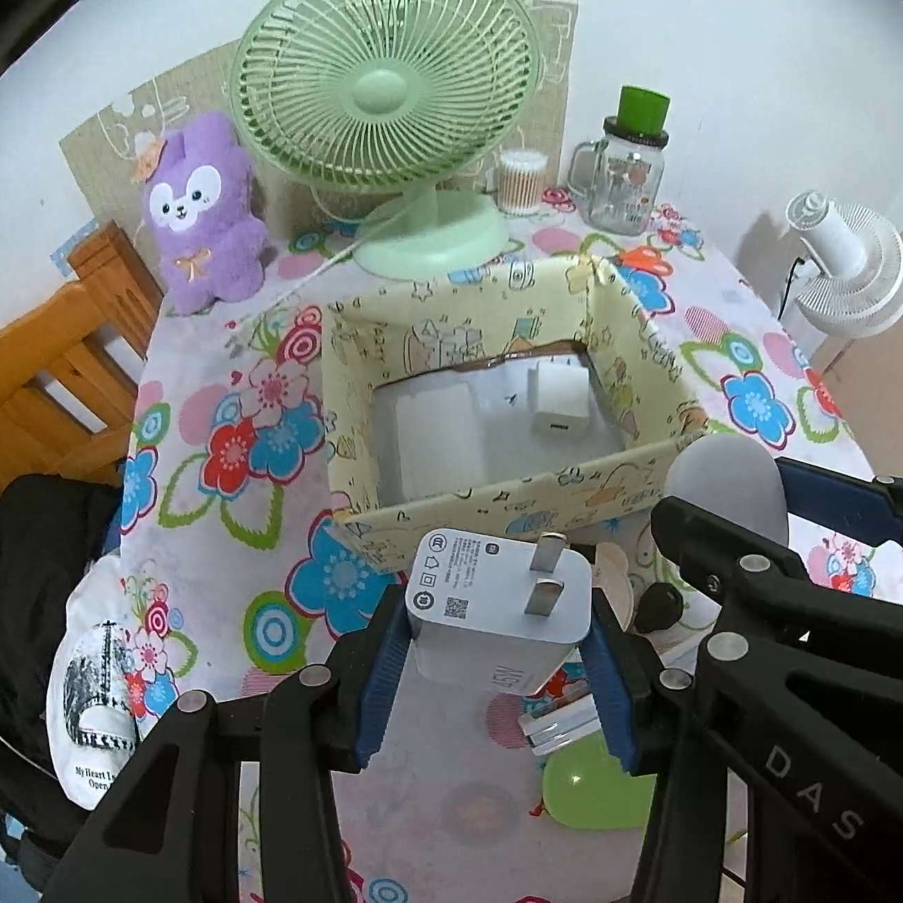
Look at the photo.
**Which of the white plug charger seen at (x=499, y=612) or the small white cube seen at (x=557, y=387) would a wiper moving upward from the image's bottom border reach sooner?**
The white plug charger.

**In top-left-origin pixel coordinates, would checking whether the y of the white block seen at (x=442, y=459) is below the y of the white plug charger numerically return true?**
Yes.

